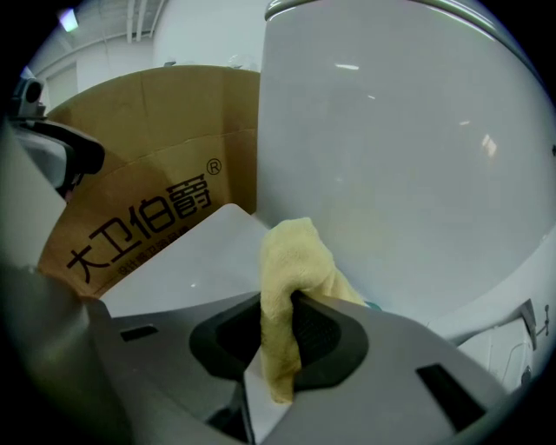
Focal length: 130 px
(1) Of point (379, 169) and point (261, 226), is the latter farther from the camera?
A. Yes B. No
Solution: A
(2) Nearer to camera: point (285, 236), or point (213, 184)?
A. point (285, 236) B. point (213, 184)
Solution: A
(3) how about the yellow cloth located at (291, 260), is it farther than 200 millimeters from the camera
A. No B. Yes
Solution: A
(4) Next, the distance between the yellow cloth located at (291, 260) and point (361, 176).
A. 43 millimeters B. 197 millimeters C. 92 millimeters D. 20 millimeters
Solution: C
